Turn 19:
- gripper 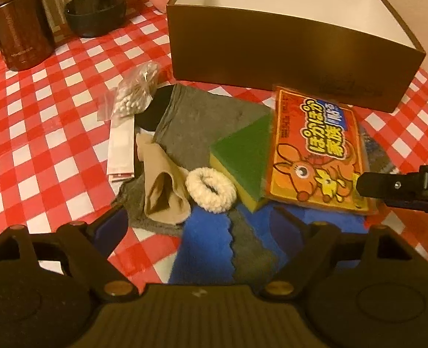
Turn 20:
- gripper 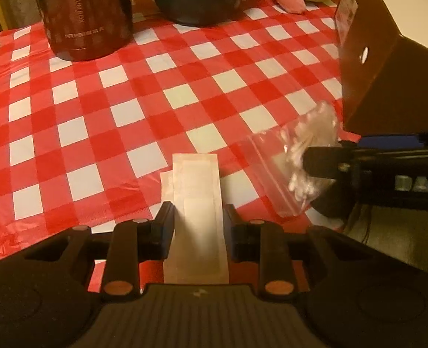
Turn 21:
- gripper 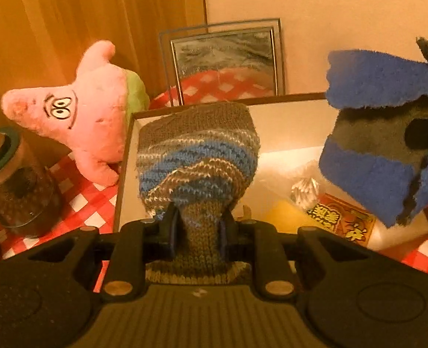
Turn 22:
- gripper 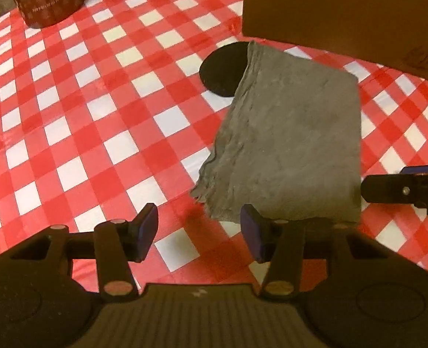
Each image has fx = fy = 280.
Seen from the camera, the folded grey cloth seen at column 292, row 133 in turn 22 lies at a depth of 243 mm.
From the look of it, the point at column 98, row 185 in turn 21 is 432 mm from the camera.
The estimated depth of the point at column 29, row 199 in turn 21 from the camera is 325 mm.
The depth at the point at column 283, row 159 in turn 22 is 235 mm.
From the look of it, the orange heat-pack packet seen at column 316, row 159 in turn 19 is 244 mm from the camera.
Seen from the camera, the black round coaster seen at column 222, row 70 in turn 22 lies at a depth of 270 mm.
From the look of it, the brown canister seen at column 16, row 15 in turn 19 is 304 mm from the camera.
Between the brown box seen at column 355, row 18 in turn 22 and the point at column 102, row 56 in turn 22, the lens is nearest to the brown box seen at column 355, row 18 in turn 22.
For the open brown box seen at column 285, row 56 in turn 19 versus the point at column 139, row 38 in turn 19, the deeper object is the point at column 139, row 38 in turn 19.
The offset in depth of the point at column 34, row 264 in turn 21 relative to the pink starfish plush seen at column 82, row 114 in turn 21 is -292 mm.
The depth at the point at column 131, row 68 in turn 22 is 281 mm.
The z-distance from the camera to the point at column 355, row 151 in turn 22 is 238 mm.
